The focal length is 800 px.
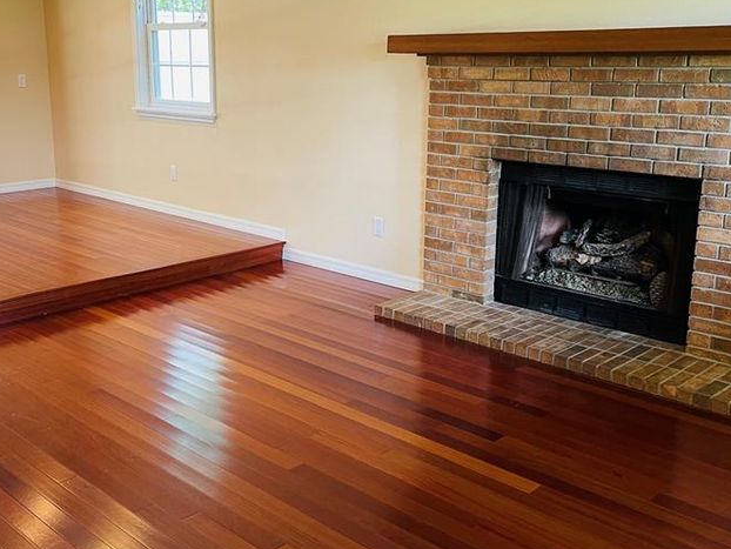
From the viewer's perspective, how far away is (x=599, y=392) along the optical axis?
3492 millimetres

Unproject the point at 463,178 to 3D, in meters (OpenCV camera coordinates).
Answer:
(0.53, -0.53, 4.42)

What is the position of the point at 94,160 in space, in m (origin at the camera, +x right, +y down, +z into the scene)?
(-2.48, -1.04, 7.15)

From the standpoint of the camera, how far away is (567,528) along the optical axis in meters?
2.50

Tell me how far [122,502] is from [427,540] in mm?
947

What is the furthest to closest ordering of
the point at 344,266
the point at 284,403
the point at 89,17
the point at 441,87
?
the point at 89,17 > the point at 344,266 > the point at 441,87 > the point at 284,403

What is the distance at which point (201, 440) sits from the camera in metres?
2.93

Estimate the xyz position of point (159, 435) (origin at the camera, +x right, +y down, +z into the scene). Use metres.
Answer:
(-0.77, 0.60, 2.96)

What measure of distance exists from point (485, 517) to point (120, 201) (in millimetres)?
5225

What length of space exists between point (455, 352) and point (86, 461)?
184 cm

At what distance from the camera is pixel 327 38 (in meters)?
4.95

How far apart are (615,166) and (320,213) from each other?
6.73 feet

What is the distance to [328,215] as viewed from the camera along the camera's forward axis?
5.22 meters

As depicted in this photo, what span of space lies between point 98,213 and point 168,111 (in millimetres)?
1020

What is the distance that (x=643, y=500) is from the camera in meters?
2.67

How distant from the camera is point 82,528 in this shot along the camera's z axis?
236cm

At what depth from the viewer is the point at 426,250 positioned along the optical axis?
467cm

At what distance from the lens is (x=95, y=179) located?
7.19 metres

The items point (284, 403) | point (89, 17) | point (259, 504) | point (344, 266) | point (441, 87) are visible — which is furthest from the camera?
point (89, 17)

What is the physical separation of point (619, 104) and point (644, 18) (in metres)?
0.39

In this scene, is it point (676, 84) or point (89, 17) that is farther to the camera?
point (89, 17)

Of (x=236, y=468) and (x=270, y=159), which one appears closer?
(x=236, y=468)

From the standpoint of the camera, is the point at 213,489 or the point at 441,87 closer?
the point at 213,489
